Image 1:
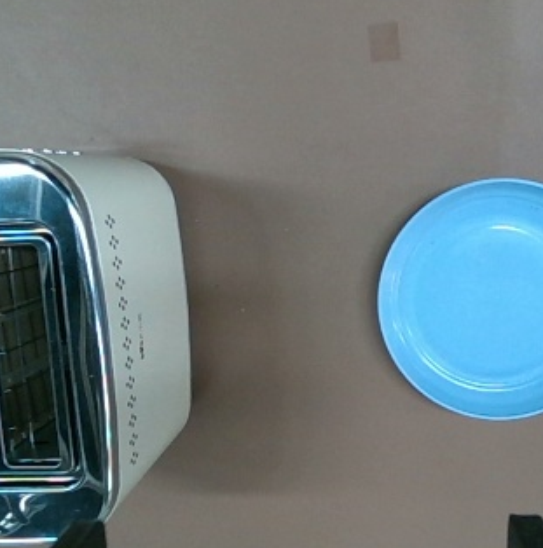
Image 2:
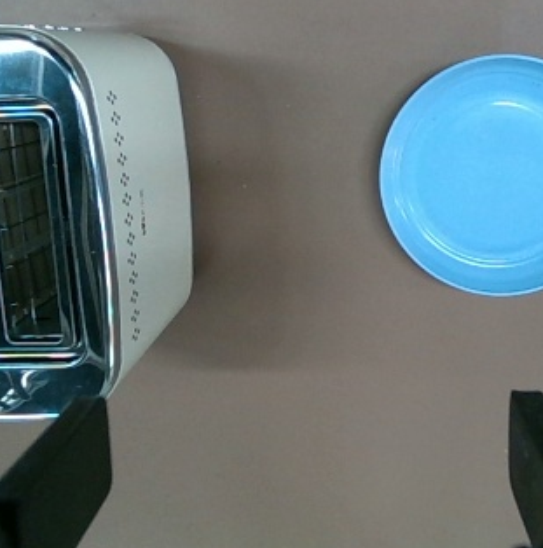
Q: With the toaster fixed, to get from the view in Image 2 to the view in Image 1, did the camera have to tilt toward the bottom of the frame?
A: No.
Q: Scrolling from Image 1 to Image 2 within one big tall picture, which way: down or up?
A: Down.
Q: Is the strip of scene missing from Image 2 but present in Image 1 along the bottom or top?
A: Top.
